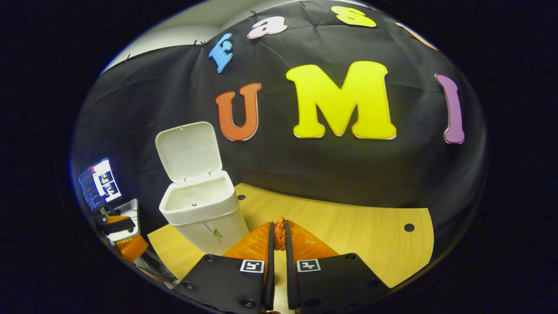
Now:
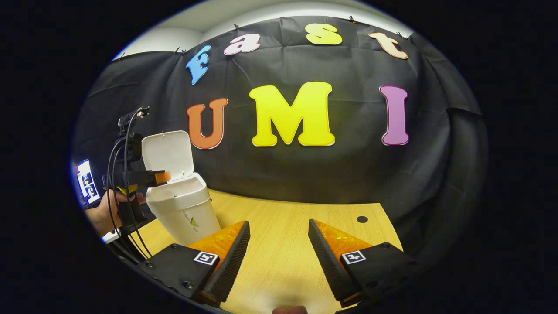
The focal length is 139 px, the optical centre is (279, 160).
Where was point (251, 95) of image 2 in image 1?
[288, 76]
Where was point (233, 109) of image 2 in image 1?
[268, 94]
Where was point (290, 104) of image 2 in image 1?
[339, 87]
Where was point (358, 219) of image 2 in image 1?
[405, 227]
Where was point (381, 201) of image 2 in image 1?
[429, 207]
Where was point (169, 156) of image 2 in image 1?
[191, 152]
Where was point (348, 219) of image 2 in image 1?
[395, 226]
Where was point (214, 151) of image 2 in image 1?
[248, 144]
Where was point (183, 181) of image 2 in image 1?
[209, 180]
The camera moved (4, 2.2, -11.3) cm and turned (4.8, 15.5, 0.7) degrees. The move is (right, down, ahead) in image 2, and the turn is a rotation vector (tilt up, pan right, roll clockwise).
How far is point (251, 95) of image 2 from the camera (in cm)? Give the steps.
Same point in image 1: (288, 76)
Lens distortion: too large to triangulate
Depth by eye ~ 58.3 cm
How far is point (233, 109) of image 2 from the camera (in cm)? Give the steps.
Same point in image 1: (268, 94)
Lens distortion: too large to triangulate
Depth by eye ~ 62.2 cm
